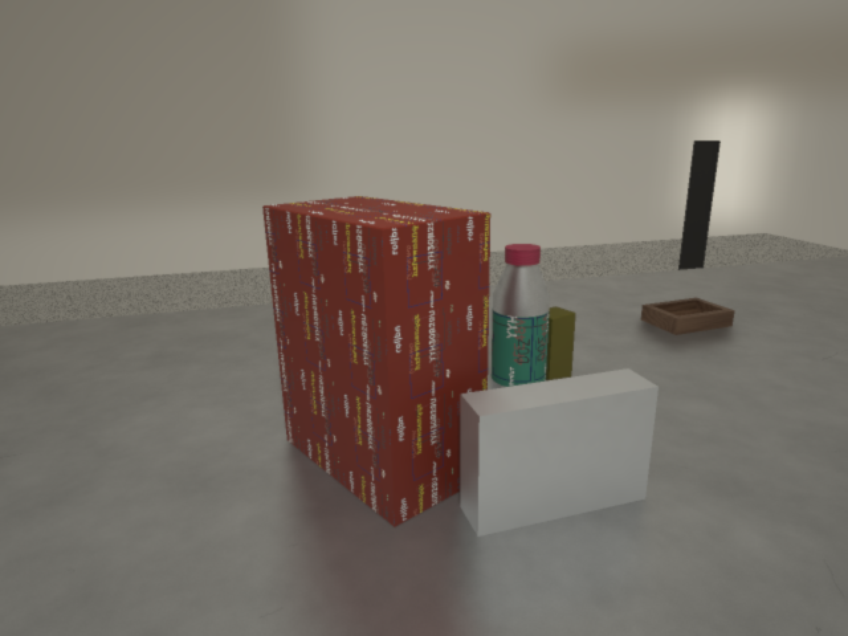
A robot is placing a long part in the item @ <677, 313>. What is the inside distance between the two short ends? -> About 6.7cm.
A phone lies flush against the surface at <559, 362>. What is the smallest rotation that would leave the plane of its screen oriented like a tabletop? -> About 90 degrees.
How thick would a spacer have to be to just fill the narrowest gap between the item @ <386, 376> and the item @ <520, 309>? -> About 9.6cm.
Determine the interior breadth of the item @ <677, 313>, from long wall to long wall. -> About 4.4cm.
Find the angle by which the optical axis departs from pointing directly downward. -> About 72 degrees.
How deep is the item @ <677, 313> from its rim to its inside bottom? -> About 1.2cm.
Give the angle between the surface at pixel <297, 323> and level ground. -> About 90 degrees.
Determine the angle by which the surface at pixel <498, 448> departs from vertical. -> About 0 degrees.
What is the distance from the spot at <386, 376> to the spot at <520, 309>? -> About 19.2cm.
